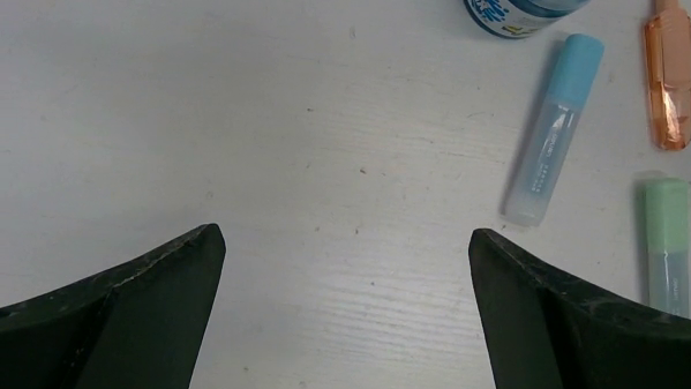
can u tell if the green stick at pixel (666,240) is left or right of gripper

right

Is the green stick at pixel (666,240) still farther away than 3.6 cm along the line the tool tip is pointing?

yes

